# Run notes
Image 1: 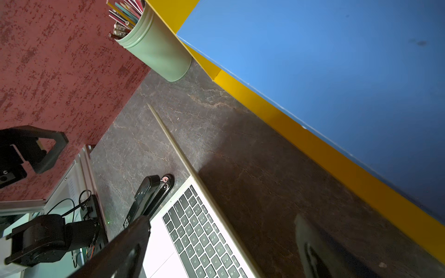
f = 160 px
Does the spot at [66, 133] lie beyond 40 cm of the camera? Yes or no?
Yes
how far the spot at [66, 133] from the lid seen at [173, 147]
44.7 cm
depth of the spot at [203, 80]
41.2 cm
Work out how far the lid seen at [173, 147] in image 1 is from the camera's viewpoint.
39.8 cm
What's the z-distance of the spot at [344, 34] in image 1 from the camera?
14.5 cm
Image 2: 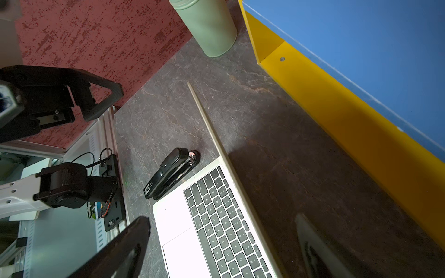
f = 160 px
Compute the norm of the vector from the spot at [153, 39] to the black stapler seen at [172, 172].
43.0 cm
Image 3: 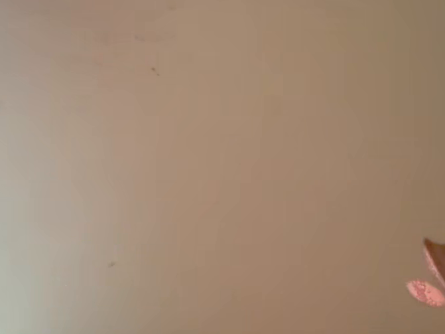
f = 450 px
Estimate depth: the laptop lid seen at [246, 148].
11.2 cm
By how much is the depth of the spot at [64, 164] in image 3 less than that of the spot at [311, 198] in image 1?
14.4 cm
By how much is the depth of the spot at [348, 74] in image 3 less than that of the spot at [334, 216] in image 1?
9.4 cm
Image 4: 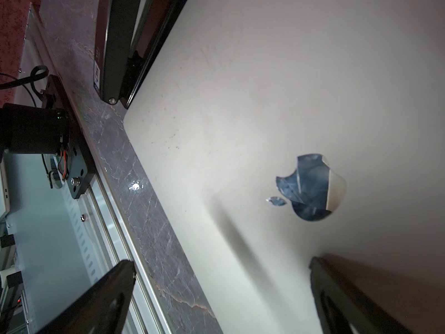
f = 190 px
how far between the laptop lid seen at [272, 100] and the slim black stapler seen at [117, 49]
13.6 cm
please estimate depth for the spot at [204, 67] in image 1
34.2 cm
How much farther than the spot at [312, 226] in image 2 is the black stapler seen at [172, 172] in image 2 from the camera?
26.0 cm
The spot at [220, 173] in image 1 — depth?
32.5 cm
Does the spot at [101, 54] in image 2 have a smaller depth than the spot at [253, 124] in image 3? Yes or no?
No
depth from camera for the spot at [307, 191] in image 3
11.0 cm
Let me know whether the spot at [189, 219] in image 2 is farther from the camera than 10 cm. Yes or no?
Yes
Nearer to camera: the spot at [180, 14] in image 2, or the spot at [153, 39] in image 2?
The spot at [180, 14] in image 2
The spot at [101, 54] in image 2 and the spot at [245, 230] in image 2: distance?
60.5 cm
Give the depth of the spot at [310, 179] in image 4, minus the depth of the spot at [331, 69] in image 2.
-5.5 cm
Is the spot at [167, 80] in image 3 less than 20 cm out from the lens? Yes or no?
Yes
